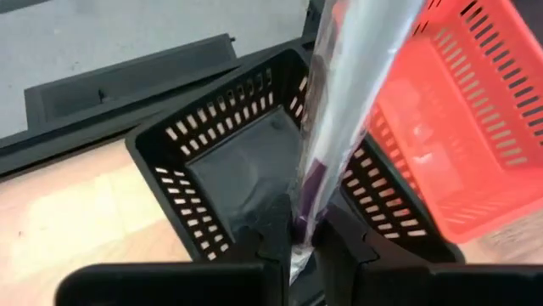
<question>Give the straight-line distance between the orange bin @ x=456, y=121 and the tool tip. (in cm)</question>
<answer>~17.3 cm</answer>
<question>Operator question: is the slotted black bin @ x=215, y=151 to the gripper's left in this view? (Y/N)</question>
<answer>Y</answer>
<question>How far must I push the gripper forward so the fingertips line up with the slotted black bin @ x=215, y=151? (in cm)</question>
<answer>~8.6 cm</answer>
